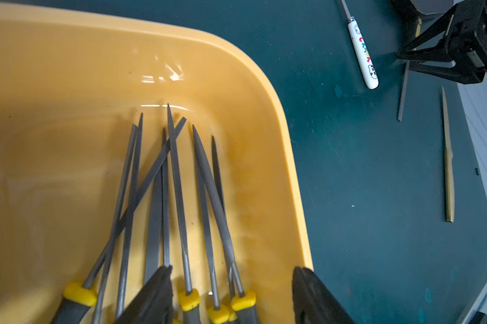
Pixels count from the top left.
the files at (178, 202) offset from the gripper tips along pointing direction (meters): 0.060
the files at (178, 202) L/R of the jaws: left
